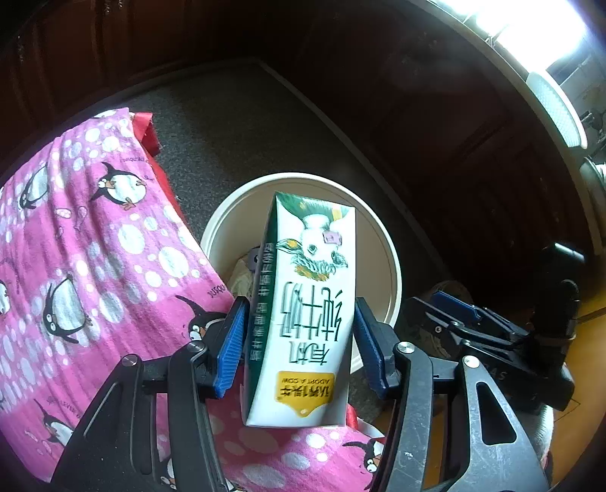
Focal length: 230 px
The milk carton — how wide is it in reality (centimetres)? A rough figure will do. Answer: 5 cm.
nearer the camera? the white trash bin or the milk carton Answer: The milk carton.
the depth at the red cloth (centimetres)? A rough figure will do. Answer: 25 cm.
